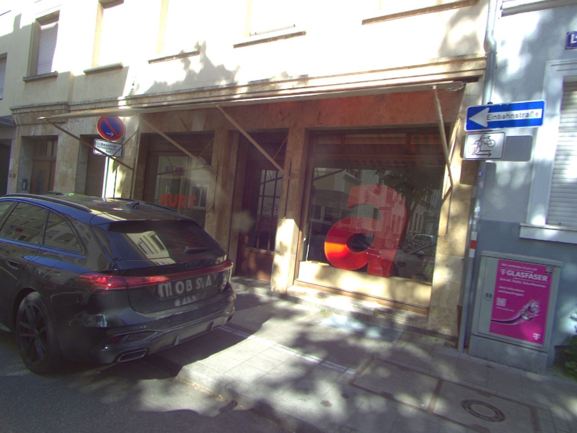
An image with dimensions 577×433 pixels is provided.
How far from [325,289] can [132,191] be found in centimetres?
510

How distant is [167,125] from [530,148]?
21.6 ft

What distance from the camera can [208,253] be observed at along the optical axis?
3462 mm

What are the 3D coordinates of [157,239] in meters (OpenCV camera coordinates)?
(-1.20, 0.20, 3.22)

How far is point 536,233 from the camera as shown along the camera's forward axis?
427 cm

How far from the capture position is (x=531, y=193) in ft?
14.4

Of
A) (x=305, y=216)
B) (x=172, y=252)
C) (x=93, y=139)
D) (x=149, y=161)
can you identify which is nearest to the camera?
(x=172, y=252)

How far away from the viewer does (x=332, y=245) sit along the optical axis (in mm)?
6126

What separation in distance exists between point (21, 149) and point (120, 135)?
5.23m

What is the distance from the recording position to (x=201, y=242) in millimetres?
3563

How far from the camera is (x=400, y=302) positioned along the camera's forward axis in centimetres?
531

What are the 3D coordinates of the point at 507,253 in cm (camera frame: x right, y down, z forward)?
(270, 45, 442)

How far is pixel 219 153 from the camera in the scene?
6864mm

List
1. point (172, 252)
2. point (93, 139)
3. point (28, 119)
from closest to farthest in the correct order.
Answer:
1. point (172, 252)
2. point (93, 139)
3. point (28, 119)

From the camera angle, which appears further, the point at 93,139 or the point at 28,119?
the point at 28,119

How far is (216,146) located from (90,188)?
15.7 feet

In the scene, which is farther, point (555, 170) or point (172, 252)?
point (555, 170)

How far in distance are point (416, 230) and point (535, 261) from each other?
617 cm

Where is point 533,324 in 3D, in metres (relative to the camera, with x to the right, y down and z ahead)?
(2.72, 1.15, 3.96)

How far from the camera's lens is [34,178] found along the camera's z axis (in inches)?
444

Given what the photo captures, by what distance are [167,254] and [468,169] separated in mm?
3880

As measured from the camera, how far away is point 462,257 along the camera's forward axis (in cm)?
469
